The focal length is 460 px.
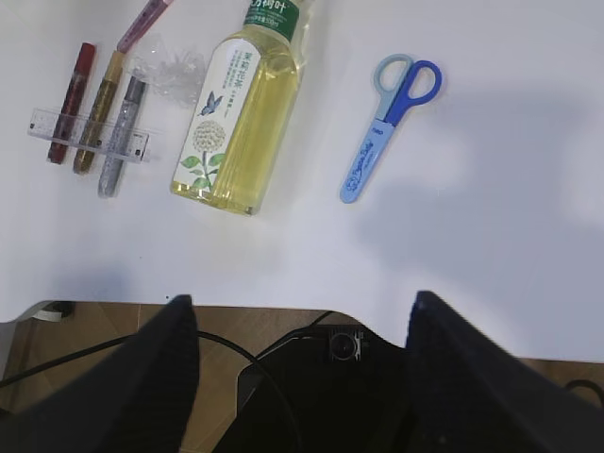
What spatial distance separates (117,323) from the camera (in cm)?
143.3

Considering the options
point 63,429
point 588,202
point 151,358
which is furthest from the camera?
point 588,202

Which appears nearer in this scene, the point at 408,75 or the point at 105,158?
the point at 408,75

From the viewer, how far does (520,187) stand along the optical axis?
0.320 m

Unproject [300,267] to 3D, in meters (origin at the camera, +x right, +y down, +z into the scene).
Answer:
(-0.003, 0.048, 0.374)

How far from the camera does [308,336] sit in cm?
104.9

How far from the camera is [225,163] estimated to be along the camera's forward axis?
344 mm

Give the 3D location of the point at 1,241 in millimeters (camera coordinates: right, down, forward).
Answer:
(-330, 35, 509)

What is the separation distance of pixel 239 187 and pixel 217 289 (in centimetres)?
9.7

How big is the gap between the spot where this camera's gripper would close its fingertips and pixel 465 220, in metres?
0.240

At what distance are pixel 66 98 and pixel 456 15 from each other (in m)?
0.390

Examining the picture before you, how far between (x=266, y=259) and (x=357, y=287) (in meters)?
0.081

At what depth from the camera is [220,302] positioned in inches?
15.60

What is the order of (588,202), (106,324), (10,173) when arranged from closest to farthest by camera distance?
(588,202)
(10,173)
(106,324)

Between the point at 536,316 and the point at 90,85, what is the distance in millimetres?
468

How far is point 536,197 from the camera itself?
31.6 cm

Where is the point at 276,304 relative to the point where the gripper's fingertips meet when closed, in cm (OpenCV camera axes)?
(-2.1, 5.3, 25.7)

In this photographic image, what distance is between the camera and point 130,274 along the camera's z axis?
0.436 m

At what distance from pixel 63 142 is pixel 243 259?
0.773 ft

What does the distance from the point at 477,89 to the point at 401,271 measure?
0.474 ft

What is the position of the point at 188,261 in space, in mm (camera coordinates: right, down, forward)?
(-104, 47, 414)

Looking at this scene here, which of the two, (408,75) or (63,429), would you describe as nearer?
(63,429)

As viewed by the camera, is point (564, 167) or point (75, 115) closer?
point (564, 167)

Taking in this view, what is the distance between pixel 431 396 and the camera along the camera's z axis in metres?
0.101

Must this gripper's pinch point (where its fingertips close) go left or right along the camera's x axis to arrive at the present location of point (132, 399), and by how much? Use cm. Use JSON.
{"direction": "left", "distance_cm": 2.7}

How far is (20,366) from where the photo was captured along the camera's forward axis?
1.570 meters

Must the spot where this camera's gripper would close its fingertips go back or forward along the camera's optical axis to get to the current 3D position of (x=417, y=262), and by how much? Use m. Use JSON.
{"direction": "forward", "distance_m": 0.218}
